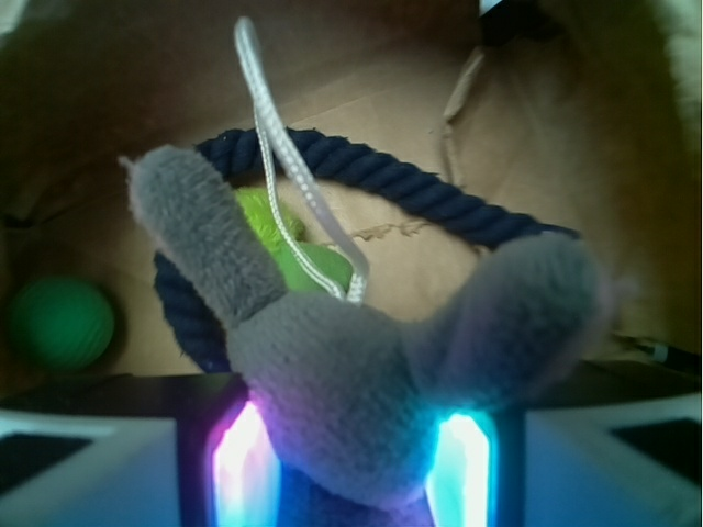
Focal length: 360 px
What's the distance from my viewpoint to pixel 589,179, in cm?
Roughly 15.6 centimeters.

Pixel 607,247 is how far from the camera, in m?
Roughly 0.155 meters.

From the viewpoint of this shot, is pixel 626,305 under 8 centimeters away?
No.

